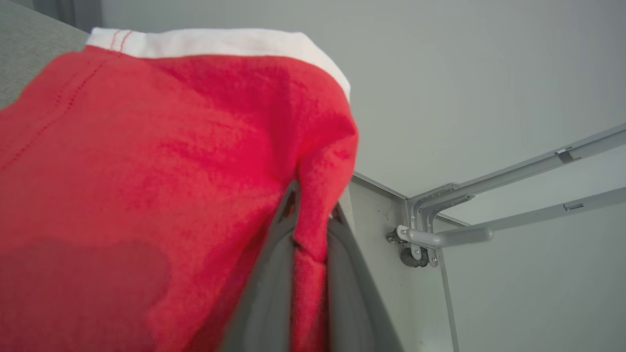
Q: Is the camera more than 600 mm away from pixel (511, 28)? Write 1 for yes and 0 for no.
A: 0
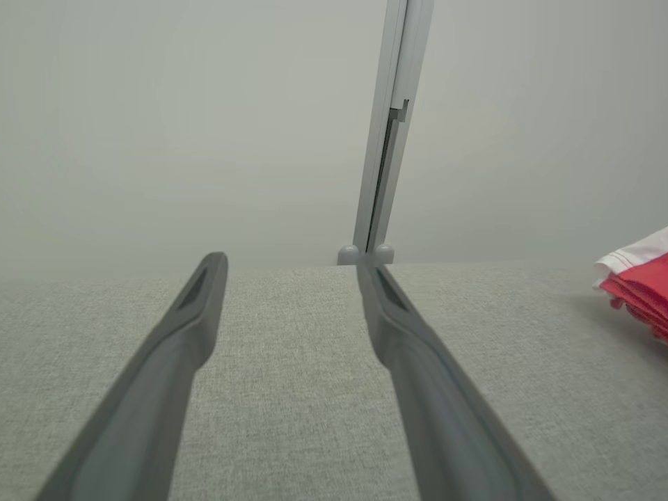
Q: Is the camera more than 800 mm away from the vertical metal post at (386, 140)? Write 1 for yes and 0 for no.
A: 0
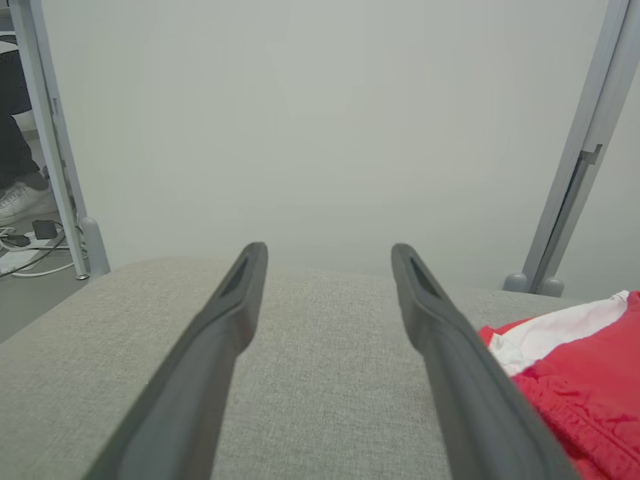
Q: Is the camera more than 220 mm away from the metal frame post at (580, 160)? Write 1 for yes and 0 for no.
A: 1
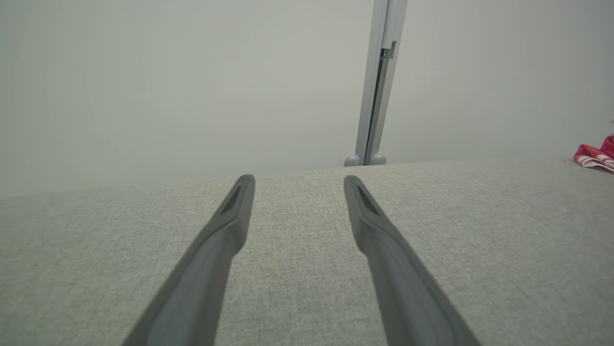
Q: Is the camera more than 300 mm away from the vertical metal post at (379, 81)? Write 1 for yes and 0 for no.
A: 1
